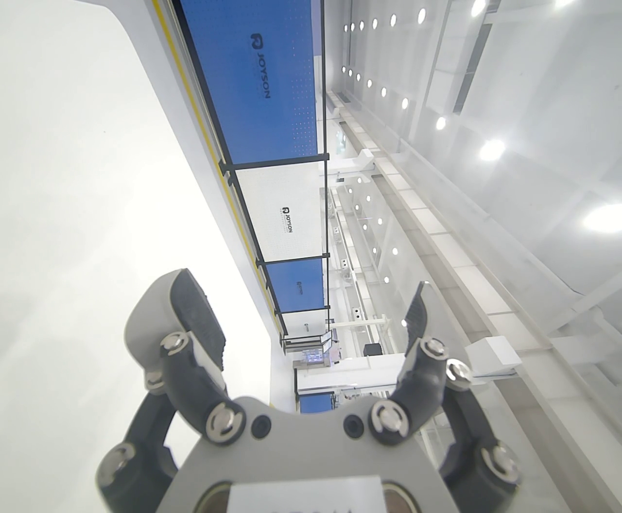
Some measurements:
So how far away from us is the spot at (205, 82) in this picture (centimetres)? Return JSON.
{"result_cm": 173.0}
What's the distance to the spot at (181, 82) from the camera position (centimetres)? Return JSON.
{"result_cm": 155.8}
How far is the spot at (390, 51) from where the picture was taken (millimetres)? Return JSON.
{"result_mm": 5384}
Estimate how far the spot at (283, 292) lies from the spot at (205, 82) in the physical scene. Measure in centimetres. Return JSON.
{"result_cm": 259.7}
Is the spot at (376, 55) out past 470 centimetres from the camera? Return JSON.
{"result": true}
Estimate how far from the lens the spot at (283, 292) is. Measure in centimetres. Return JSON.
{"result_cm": 350.6}
